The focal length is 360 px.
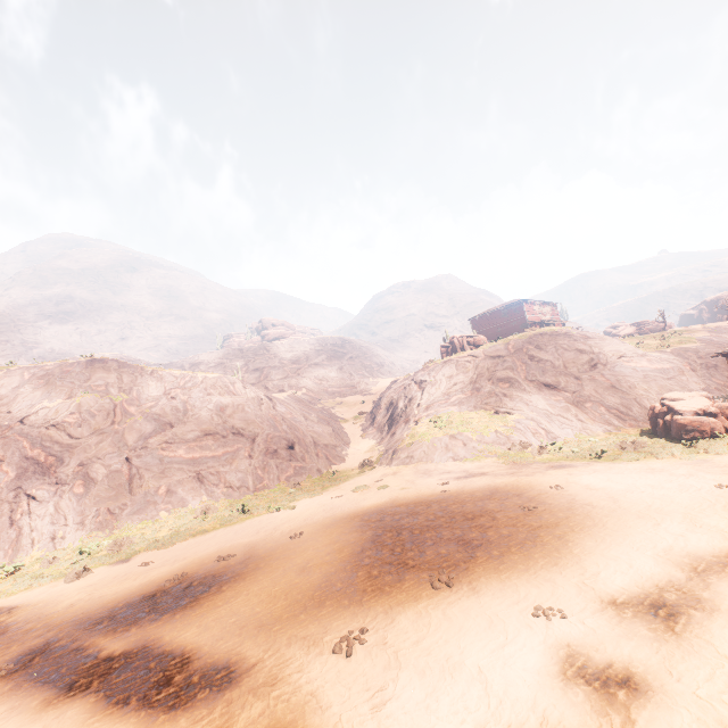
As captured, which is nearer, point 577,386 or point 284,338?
point 577,386

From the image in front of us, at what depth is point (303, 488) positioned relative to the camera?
23719 millimetres

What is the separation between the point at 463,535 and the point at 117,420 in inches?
980

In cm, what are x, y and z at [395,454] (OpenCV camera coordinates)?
(211, 609, 2453)

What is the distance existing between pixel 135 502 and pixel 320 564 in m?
15.5

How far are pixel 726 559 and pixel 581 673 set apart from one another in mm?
4697

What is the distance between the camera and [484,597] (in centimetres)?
736

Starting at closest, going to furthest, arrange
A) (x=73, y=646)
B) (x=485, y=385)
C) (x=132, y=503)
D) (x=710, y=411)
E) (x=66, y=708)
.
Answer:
1. (x=66, y=708)
2. (x=73, y=646)
3. (x=710, y=411)
4. (x=132, y=503)
5. (x=485, y=385)

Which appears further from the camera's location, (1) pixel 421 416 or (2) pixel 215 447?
(1) pixel 421 416

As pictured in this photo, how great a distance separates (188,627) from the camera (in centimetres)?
848

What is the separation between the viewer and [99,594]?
38.1 feet

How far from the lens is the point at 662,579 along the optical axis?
22.4 ft

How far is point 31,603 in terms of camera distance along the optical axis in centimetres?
1192

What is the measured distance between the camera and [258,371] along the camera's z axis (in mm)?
61438

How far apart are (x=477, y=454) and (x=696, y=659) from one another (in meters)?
16.4

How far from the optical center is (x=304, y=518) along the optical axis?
53.4 feet

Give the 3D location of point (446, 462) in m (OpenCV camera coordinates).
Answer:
(4.85, 5.78, 21.39)

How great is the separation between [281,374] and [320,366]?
663 centimetres

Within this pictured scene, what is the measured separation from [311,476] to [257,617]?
58.8 feet

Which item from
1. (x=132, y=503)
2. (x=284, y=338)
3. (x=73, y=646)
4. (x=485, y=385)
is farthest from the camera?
(x=284, y=338)

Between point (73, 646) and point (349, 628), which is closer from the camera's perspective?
point (349, 628)

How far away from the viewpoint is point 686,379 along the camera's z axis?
2758 centimetres

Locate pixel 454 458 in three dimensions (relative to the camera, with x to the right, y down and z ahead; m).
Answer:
(5.33, 5.59, 21.44)
